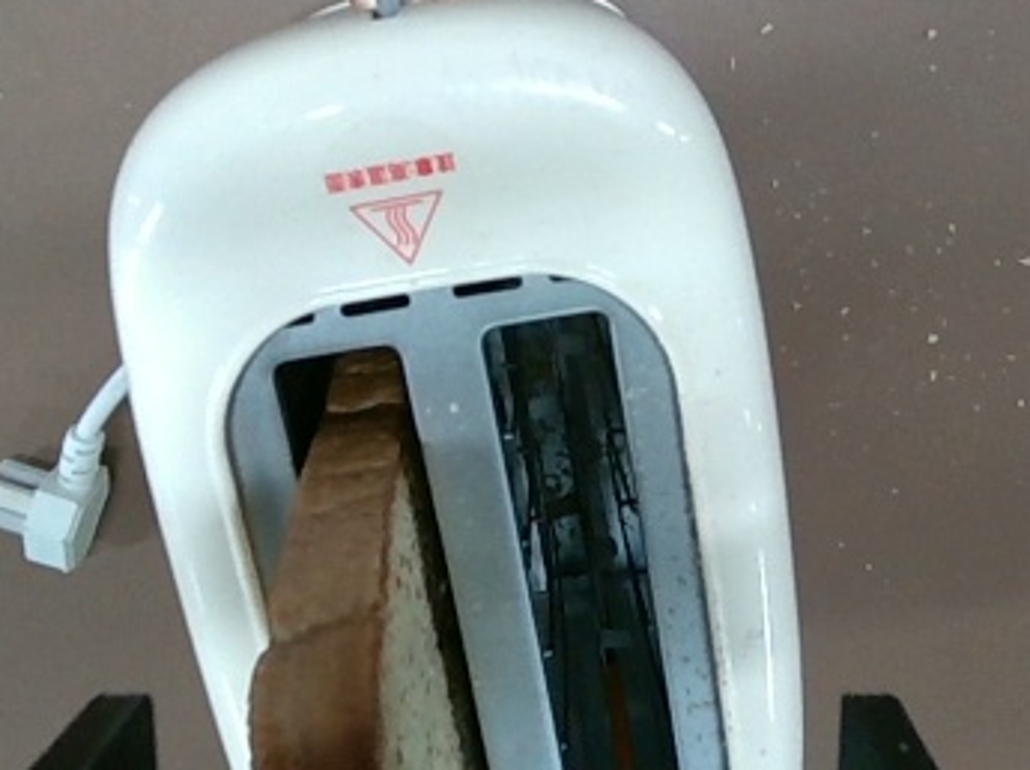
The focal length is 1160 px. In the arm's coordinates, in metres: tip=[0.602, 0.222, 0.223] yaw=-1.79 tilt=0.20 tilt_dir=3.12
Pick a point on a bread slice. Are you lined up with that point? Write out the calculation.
Bread slice: pixel (362, 717)
Spot straight below the gripper: (508, 484)
Gap right in the picture ≈ -0.022 m
Gap up in the picture ≈ -0.007 m
Picture right, in the arm's axes = (cos(yaw), sin(yaw)) = (cos(-1.79), sin(-1.79)) = (-0.217, -0.976)
Picture up, in the arm's axes = (-sin(yaw), cos(yaw)) = (0.976, -0.217)
Move = gap right · picture right + gap up · picture up = -0.022 · (-0.217, -0.976) + (-0.007) · (0.976, -0.217) = (-0.002, 0.023) m
Target = tip + move = (0.602, 0.222) + (-0.002, 0.023) = (0.600, 0.245) m
Distance to move = √((-0.002)² + 0.023²) = 0.023 m
Lined up (within 0.02 m)? 0.023 ≥ 0.02, so no
